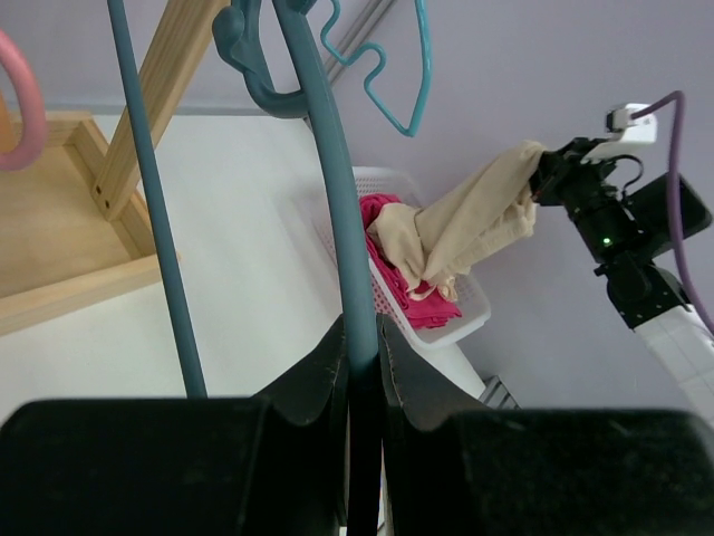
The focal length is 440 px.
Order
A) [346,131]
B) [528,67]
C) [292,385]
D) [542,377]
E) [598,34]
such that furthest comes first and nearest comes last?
[346,131] → [542,377] → [528,67] → [598,34] → [292,385]

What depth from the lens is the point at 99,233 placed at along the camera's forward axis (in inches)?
21.11

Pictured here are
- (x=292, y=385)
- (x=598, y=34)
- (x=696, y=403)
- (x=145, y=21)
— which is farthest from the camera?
(x=598, y=34)

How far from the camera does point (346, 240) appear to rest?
10.8 centimetres

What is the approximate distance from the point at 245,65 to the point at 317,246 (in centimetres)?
65.2

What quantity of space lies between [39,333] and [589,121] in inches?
31.84

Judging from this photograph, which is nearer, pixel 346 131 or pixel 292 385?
pixel 292 385

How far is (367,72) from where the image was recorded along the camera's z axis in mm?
903

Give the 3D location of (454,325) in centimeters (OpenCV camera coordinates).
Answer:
(16.6, 10.3, 78.9)

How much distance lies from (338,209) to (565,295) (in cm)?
78.0

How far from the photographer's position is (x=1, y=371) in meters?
0.412

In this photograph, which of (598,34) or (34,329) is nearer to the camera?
(34,329)

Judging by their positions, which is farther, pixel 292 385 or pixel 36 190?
pixel 36 190

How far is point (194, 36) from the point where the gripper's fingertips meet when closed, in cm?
34.3

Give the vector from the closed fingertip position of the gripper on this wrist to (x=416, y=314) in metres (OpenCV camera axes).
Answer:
(0.089, 0.057, 0.580)

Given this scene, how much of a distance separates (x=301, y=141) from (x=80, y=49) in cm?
42.9

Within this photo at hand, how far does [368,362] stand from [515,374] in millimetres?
873

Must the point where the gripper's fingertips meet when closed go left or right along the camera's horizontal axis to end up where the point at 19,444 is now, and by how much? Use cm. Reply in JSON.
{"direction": "left", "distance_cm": 2.7}

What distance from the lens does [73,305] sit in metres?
0.464

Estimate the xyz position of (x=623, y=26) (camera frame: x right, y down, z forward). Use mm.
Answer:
(388, -361, 643)

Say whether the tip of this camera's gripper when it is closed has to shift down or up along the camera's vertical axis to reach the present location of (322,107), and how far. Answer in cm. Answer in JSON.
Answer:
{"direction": "up", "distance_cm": 6.1}

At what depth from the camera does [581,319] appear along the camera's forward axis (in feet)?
2.580

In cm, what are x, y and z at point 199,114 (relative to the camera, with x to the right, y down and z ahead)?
(-29.6, -27.8, 78.3)

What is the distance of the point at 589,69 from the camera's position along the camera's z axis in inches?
26.81

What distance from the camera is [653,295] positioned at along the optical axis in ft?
1.500

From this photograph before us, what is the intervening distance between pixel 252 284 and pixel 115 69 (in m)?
0.370

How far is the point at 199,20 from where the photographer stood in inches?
14.24
